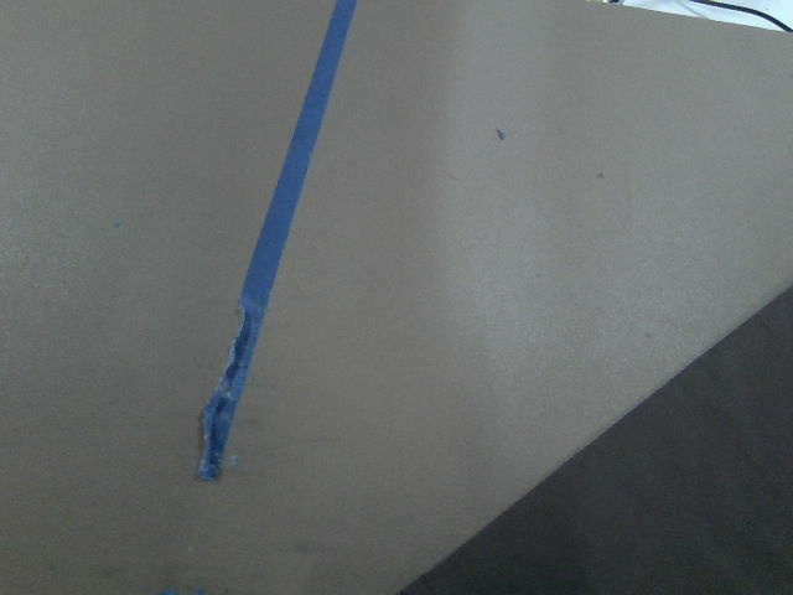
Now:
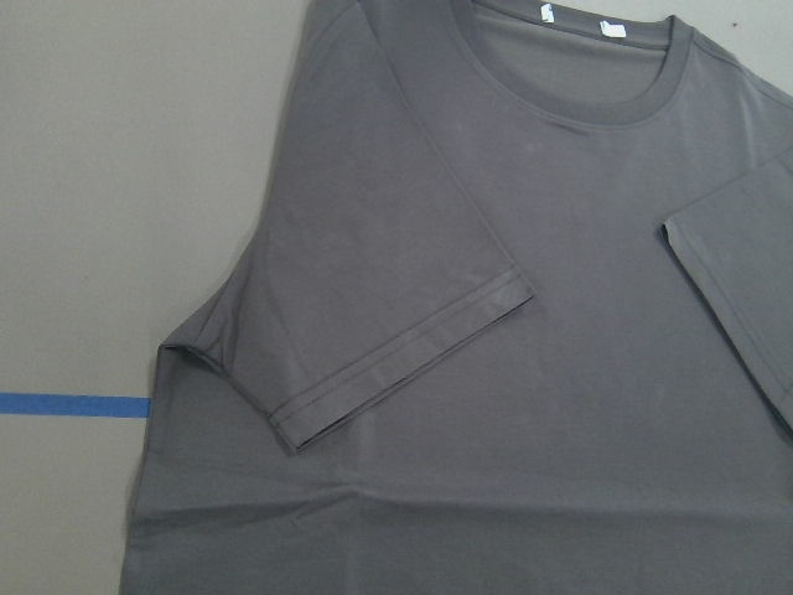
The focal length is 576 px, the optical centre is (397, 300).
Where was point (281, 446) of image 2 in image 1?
out of view
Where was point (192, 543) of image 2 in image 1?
out of view
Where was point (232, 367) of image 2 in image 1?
out of view
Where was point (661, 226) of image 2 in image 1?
out of view
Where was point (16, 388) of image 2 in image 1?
out of view
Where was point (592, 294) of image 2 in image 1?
out of view
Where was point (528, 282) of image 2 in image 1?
out of view
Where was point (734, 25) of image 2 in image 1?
out of view
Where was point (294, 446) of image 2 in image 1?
out of view
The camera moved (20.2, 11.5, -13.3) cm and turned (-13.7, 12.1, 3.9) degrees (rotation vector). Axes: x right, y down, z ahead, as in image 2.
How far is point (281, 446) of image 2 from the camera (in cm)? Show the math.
Same point in image 1: out of view, so can't triangulate
Depth by eye ≈ 29.6 cm
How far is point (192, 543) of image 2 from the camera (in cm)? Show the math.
Same point in image 1: out of view, so can't triangulate
Depth by eye ≈ 27.6 cm
